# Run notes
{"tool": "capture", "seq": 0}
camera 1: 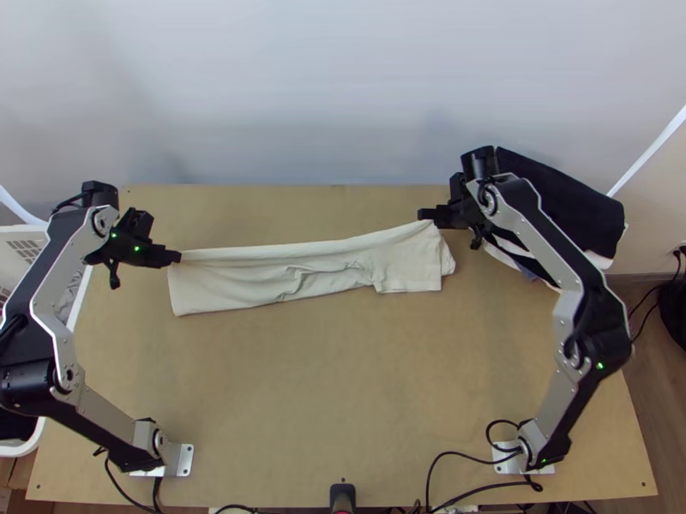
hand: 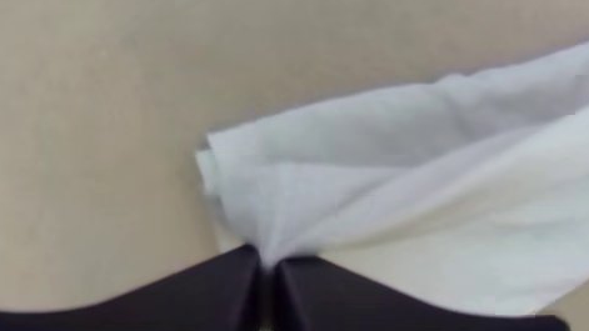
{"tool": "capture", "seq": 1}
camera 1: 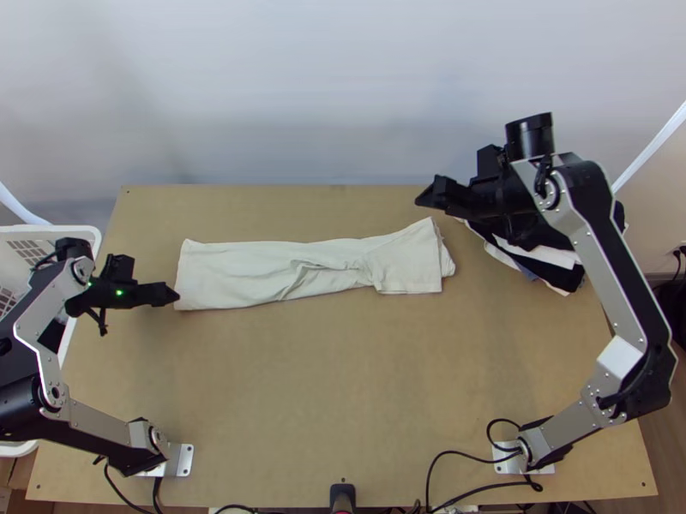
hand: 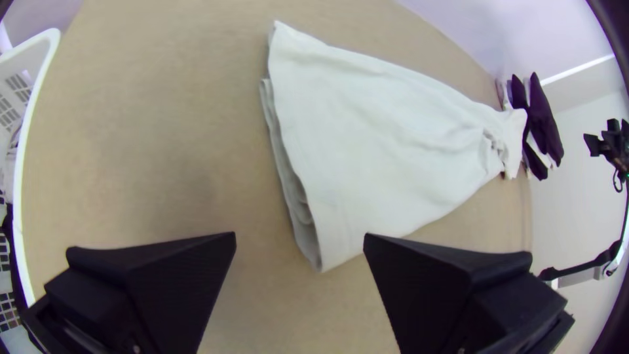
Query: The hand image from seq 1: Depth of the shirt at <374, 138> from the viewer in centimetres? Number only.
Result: 18.3
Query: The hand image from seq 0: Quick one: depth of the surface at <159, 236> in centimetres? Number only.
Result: 19.0
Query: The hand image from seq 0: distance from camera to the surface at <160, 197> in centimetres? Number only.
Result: 19.2
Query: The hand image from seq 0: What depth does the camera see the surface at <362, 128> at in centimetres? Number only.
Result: 19.0
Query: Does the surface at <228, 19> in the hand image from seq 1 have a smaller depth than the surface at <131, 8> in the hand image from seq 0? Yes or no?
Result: yes
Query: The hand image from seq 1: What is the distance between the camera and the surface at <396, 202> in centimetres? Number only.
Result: 17.3
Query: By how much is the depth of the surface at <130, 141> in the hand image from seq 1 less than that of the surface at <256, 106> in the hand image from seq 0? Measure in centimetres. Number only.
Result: 8.4
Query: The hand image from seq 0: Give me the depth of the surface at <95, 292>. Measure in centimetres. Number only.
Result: 18.2
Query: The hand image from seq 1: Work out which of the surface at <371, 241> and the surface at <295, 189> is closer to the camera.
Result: surface at <371, 241>
